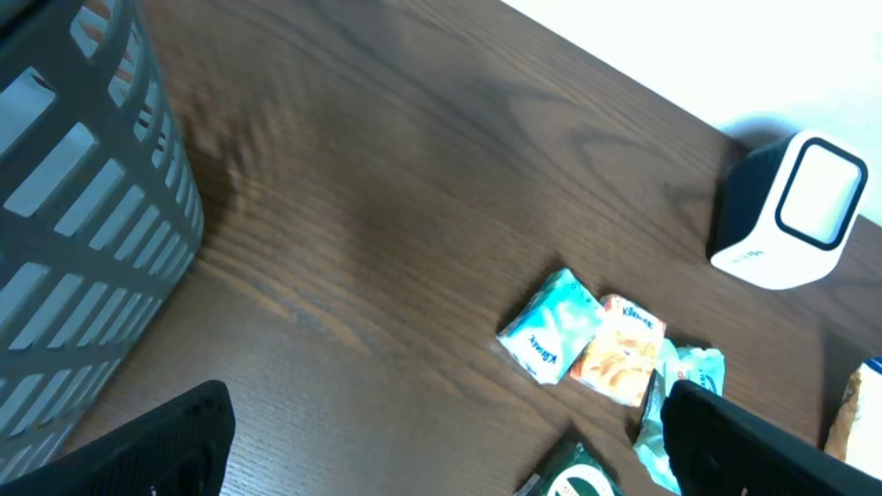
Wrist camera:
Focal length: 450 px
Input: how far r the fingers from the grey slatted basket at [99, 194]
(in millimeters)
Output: 145
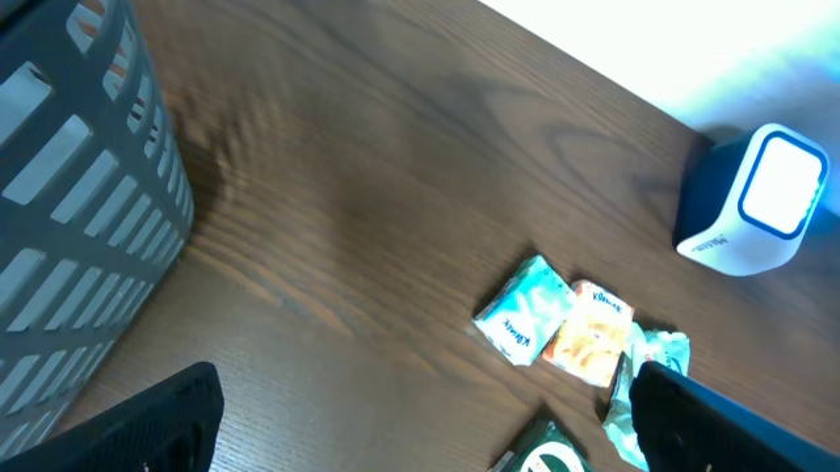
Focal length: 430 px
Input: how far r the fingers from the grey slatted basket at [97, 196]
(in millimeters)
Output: 147
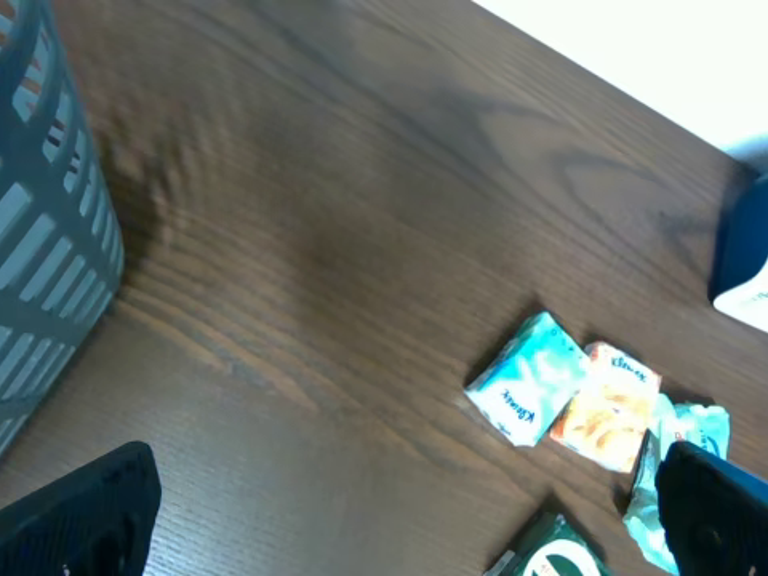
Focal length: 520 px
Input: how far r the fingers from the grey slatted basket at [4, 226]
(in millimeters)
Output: 145
